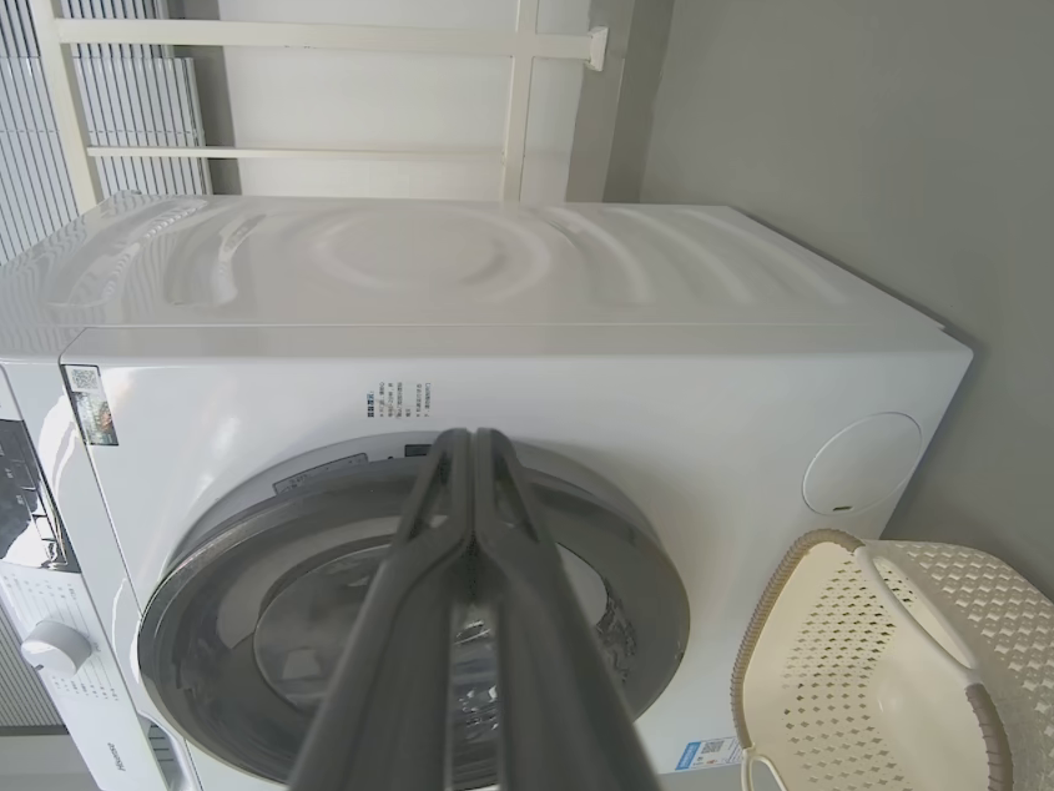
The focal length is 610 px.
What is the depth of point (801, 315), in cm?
47.7
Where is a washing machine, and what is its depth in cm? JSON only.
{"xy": [192, 381], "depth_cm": 40.3}
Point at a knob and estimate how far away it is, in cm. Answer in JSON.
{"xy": [54, 649], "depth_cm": 50.5}
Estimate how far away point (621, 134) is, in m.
1.070
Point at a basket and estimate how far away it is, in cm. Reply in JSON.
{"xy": [886, 701], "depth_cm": 55.3}
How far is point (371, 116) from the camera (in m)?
1.113
